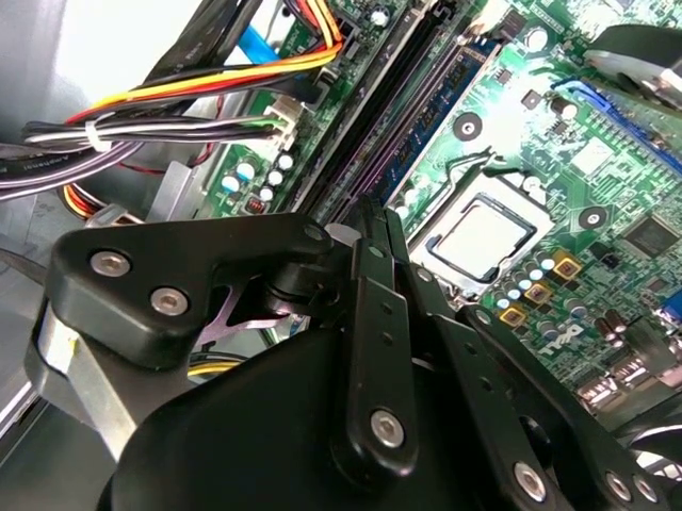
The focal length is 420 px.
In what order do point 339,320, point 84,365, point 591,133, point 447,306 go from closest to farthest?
1. point 84,365
2. point 339,320
3. point 447,306
4. point 591,133

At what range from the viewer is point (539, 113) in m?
0.170

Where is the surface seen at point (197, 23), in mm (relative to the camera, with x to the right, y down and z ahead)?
(-38, -60, 111)

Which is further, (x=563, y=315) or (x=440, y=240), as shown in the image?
(x=563, y=315)

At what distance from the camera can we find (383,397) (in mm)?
71

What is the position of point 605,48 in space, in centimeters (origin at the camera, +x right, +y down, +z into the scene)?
(7.9, -6.0, 12.4)

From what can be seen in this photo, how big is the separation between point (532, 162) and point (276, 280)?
0.425 feet

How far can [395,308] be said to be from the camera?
9.9 centimetres

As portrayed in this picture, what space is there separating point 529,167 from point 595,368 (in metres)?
0.138

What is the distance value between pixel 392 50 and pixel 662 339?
0.661ft

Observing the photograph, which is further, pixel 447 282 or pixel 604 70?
pixel 447 282

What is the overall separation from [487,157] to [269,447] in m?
0.156

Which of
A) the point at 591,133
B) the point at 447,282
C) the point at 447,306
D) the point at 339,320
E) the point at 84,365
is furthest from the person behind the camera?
the point at 447,282

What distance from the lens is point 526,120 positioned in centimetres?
17.2

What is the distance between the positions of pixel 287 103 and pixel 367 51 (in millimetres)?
35

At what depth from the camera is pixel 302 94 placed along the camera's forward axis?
0.466 feet

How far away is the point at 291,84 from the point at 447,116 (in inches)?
2.69

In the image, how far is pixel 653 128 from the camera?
137 mm

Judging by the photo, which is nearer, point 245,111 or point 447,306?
point 447,306

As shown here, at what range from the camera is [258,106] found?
173 millimetres

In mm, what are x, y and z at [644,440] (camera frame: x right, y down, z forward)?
(136, 84, 187)

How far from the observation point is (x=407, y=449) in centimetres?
6.4

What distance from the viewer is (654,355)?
21.4 cm
